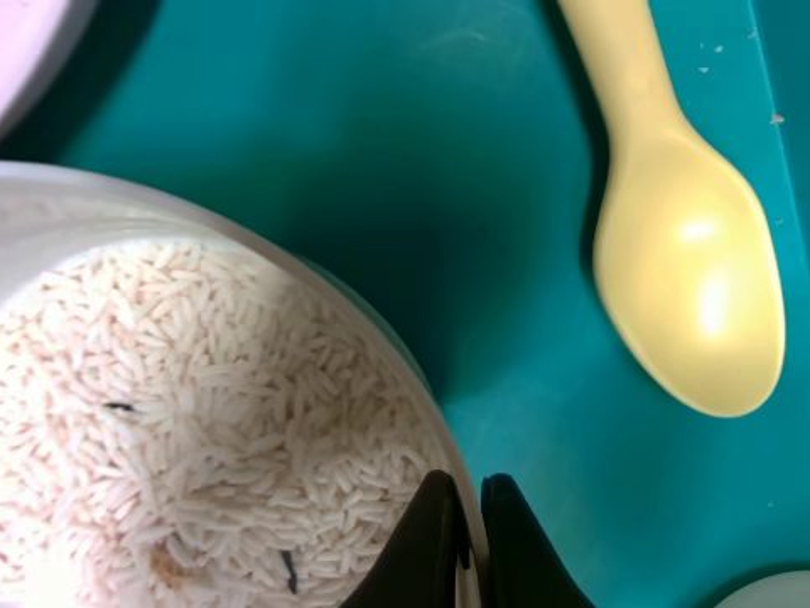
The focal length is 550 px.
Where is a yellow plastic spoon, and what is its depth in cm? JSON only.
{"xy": [685, 269], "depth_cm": 9.9}
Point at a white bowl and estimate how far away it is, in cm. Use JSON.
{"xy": [16, 213], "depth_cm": 9.1}
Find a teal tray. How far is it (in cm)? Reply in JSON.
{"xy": [436, 169], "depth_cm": 10.3}
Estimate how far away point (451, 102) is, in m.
0.10
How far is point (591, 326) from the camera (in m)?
0.11
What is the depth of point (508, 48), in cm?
9.7
